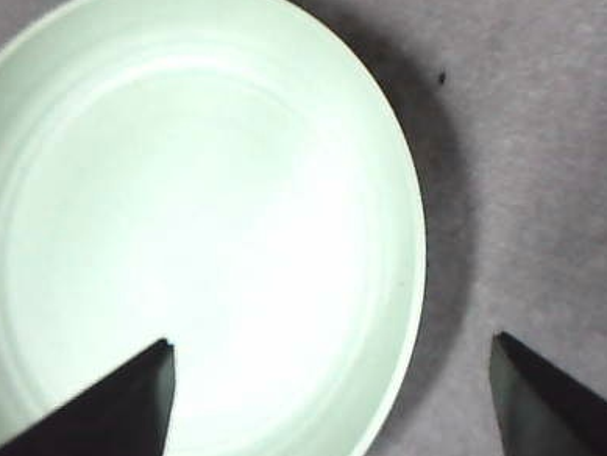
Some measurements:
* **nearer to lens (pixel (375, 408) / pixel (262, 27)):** Pixel (375, 408)
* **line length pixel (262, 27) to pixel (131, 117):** 6.6 centimeters
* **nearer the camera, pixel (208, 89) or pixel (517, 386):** Pixel (517, 386)
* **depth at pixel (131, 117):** 27.3 centimeters
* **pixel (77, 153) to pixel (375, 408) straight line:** 15.3 centimeters
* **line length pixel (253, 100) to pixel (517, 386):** 17.5 centimeters
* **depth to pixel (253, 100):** 25.7 centimeters
